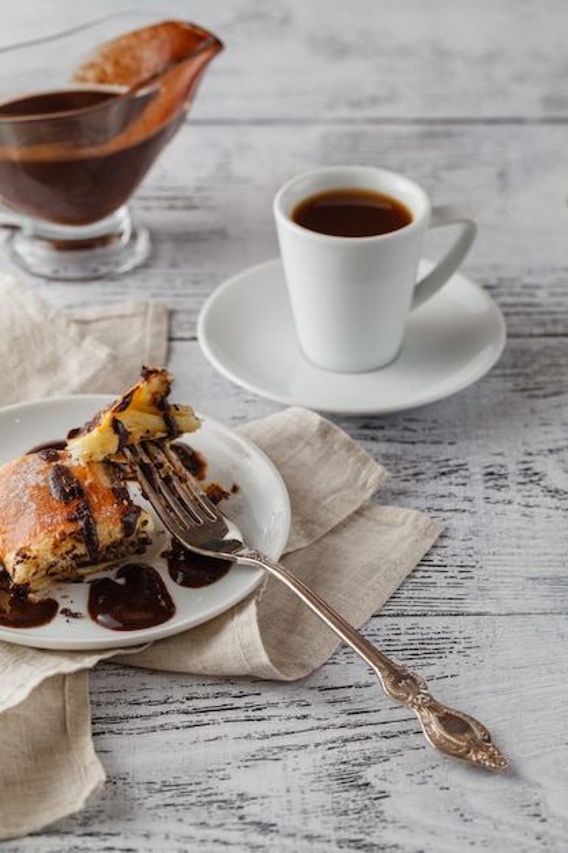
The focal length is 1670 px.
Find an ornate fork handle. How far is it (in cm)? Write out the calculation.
Pixel: (397, 679)
Opposite edges: (244, 548), (500, 769)
Size in the image = √((500 - 244)² + (769 - 548)²) = 338 px
Physical size ≈ 11.2 cm
Distance from the camera = focal length · physical size / size in the image = 1670 · 11.2 / 338 = 55.3 cm
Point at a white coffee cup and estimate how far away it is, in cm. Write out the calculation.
Pixel: (361, 267)
Opposite edges: (323, 365), (397, 175)
Size in the image = √((397 - 323)² + (365 - 175)²) = 204 px
Physical size ≈ 8.6 cm
Distance from the camera = focal length · physical size / size in the image = 1670 · 8.6 / 204 = 70.4 cm
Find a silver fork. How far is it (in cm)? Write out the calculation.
Pixel: (230, 545)
Opposite edges: (124, 450), (506, 766)
Size in the image = √((506 - 124)² + (766 - 450)²) = 496 px
Physical size ≈ 17.7 cm
Distance from the camera = focal length · physical size / size in the image = 1670 · 17.7 / 496 = 59.6 cm
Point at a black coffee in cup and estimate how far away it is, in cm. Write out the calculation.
Pixel: (352, 213)
Opposite edges: (292, 213), (412, 215)
Size in the image = √((412 - 292)² + (215 - 213)²) = 120 px
Physical size ≈ 5.1 cm
Distance from the camera = focal length · physical size / size in the image = 1670 · 5.1 / 120 = 71.0 cm
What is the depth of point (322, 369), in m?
0.72
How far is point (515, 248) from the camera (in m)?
0.82
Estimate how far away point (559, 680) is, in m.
0.58
